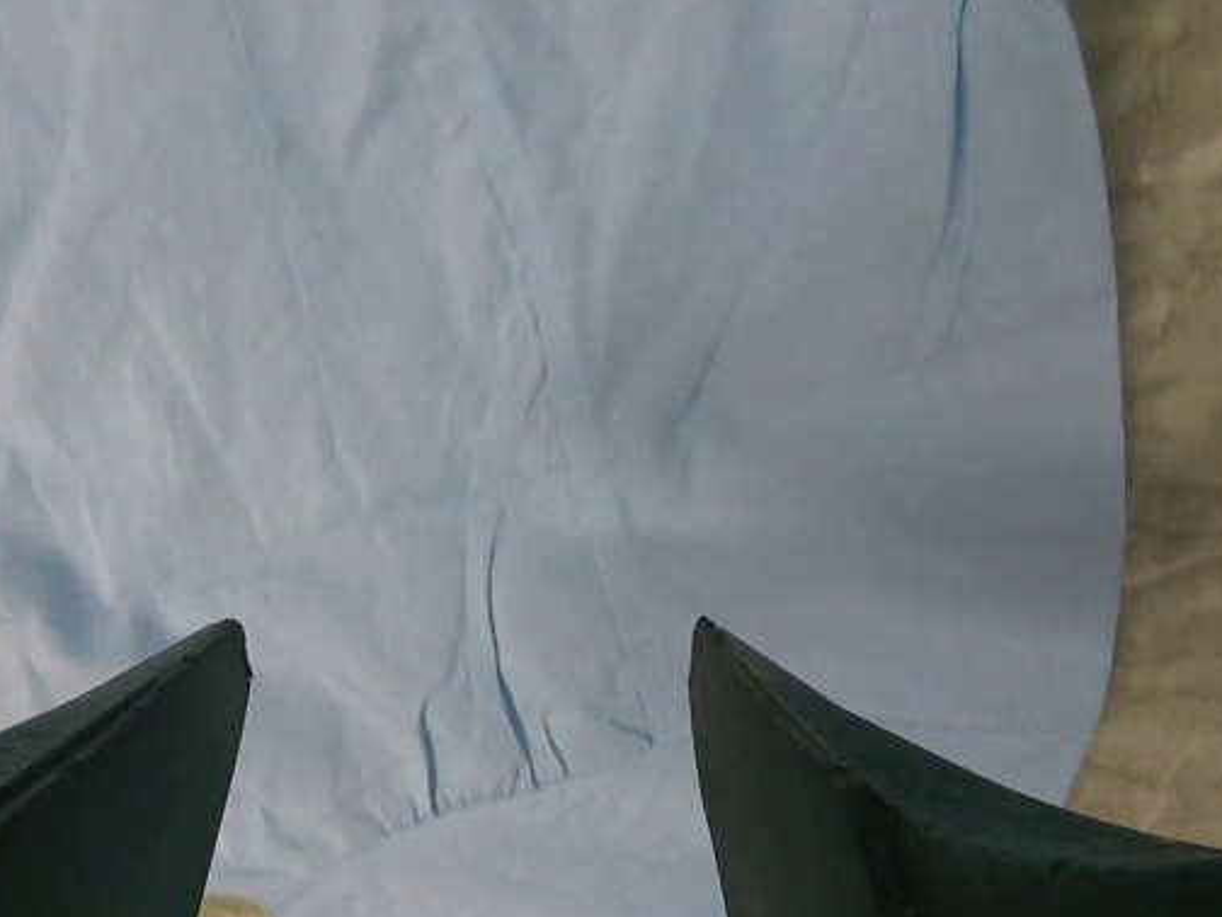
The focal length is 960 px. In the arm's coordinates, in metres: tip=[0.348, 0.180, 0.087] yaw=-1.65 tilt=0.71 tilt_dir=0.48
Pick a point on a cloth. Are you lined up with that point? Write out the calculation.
Cloth: at (464, 323)
Spot straight below the gripper: (615, 527)
Error right in the image ≈ -0.037 m
Error up in the image ≈ 0.043 m
Image right, in the arm's axes = (cos(yaw), sin(yaw)) = (cos(-1.65), sin(-1.65)) = (-0.079, -0.997)
Image up, in the arm's axes = (-sin(yaw), cos(yaw)) = (0.997, -0.079)
Move = error right · image right + error up · image up = -0.037 · (-0.079, -0.997) + 0.043 · (0.997, -0.079) = (0.046, 0.033) m
Goal = tip + move = (0.348, 0.180) + (0.046, 0.033) = (0.394, 0.213) m
Distance to move = √(0.046² + 0.033²) = 0.057 m
Lined up (within 0.02 m)? 0.057 ≥ 0.02, so no
